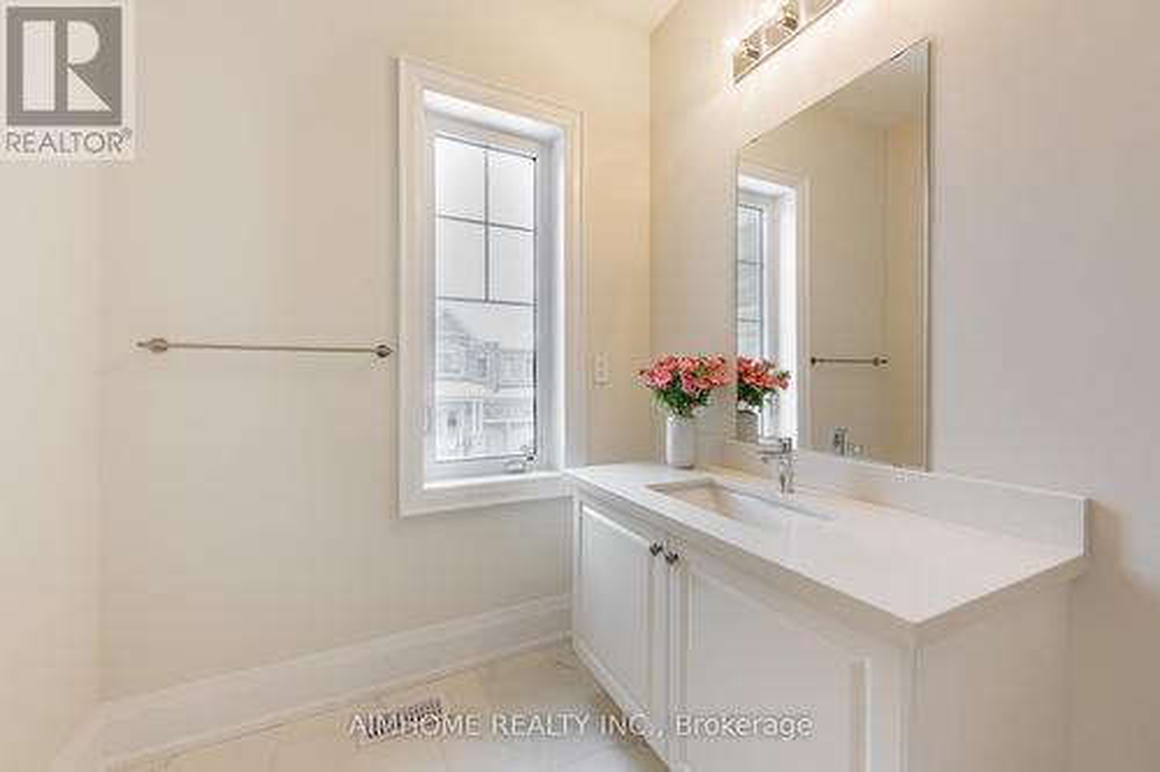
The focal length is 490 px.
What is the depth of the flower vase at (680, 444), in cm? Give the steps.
Endpoints: (680, 415), (680, 468)
True size ≈ 19.5 cm
Size in pixels = 468 - 415 = 53 px
Distance = focal length · true size / size in pixels = 490 · 19.5 / 53 = 180.3 cm
